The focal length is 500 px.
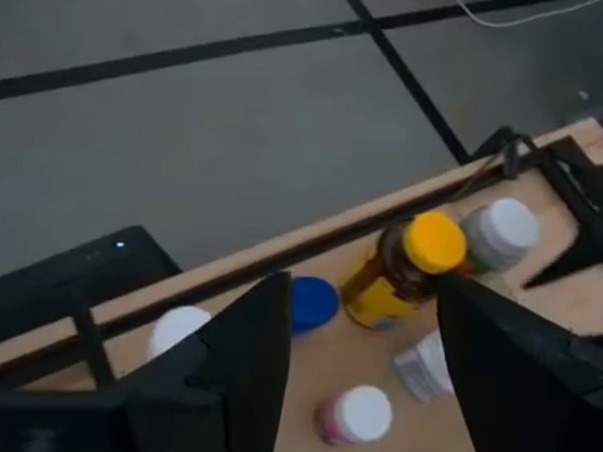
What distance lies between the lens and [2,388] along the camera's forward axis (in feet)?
1.34

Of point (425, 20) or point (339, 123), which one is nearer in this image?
point (339, 123)

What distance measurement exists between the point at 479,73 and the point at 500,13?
504mm

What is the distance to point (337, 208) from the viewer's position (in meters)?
1.60

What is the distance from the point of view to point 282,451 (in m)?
0.41

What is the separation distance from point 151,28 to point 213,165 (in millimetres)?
584

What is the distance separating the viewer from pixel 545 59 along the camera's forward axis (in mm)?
2299

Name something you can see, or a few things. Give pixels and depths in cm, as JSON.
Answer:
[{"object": "amber bottle", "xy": [413, 272], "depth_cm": 38.5}]

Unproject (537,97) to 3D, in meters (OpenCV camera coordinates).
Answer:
(1.052, -0.573, 2.146)

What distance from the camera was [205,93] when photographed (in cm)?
166.2

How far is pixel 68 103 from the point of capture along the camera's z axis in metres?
1.51

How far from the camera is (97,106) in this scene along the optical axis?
1.53 m

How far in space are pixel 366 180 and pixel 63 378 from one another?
4.447 ft

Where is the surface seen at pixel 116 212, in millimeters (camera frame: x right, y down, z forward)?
(-508, -37, 1392)

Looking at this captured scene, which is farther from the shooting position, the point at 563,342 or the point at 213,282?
the point at 213,282

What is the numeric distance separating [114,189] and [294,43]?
90.2 centimetres

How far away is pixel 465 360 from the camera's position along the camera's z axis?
9.0cm

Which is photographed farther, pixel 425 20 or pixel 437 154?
pixel 425 20
